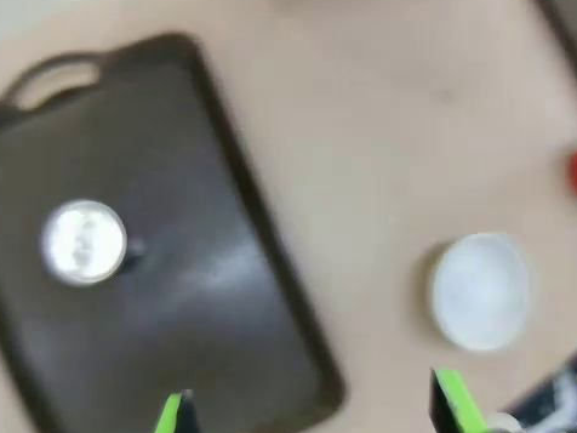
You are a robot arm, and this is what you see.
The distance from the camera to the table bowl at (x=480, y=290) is 43 centimeters.
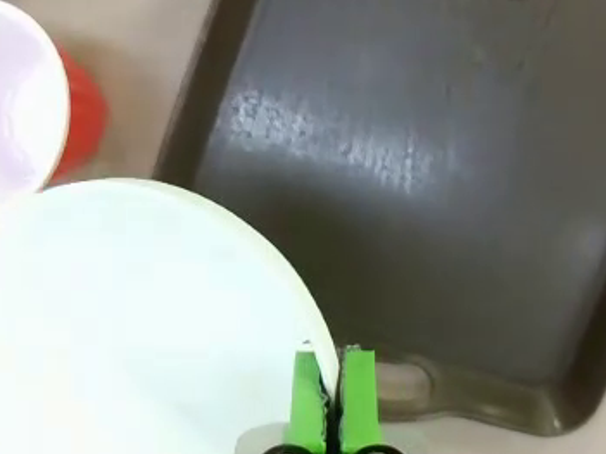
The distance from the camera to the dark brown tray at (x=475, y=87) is 33 centimeters.
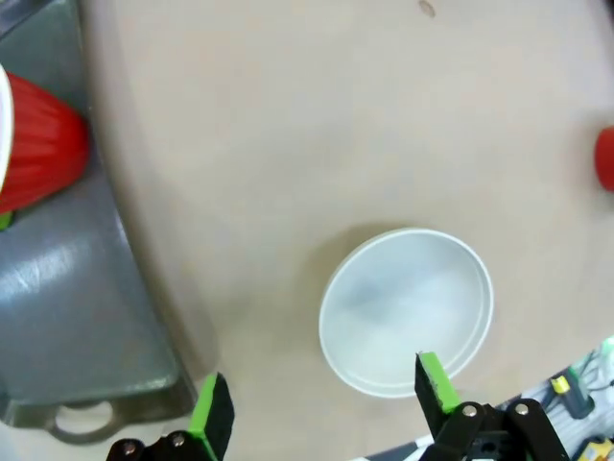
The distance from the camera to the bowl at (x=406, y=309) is 23 centimeters.
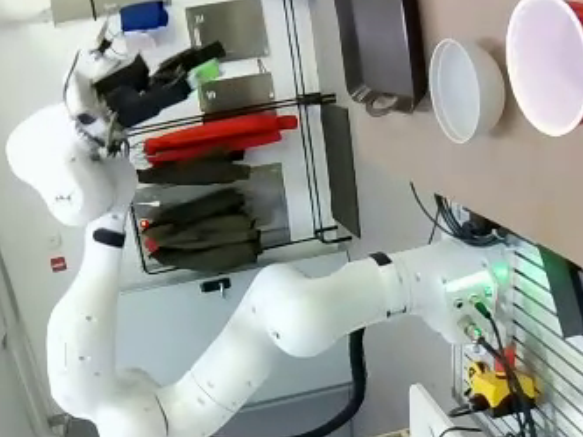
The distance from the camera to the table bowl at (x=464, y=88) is 67 centimeters.
